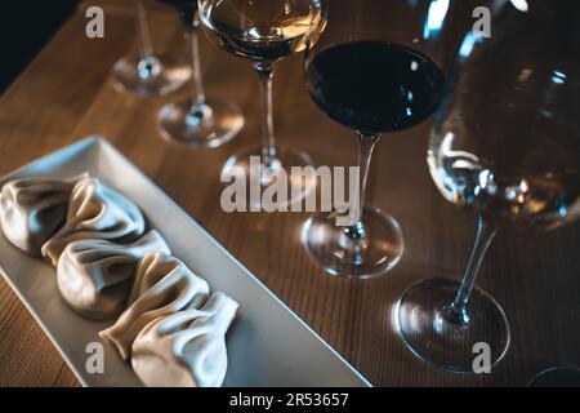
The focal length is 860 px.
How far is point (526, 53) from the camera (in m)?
0.487
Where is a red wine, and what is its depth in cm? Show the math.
Position in the image: (374, 85)
Edges: (306, 76), (441, 93)
Apparent span = √((441 - 306)² + (93 - 76)²) = 136 px
Actual span ≈ 8.1 cm
Distance = focal length × actual span / apparent span = 860 × 8.1 / 136 = 51.2 cm
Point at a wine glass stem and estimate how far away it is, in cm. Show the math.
Position in the image: (472, 271)
Edges: (455, 323), (487, 222)
Apparent span = √((487 - 455)² + (323 - 222)²) = 106 px
Actual span ≈ 6.7 cm
Distance = focal length × actual span / apparent span = 860 × 6.7 / 106 = 54.4 cm
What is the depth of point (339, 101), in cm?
51.8
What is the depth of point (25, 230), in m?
0.549
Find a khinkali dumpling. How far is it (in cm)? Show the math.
Position in the image: (102, 274)
Edges: (63, 297), (161, 238)
Apparent span = √((161 - 63)² + (297 - 238)²) = 114 px
Actual span ≈ 7.0 cm
Distance = focal length × actual span / apparent span = 860 × 7.0 / 114 = 52.8 cm
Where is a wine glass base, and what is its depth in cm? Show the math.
Position in the image: (449, 334)
Edges: (397, 303), (507, 350)
Apparent span = √((507 - 397)² + (350 - 303)²) = 120 px
Actual span ≈ 7.6 cm
Distance = focal length × actual span / apparent span = 860 × 7.6 / 120 = 54.5 cm
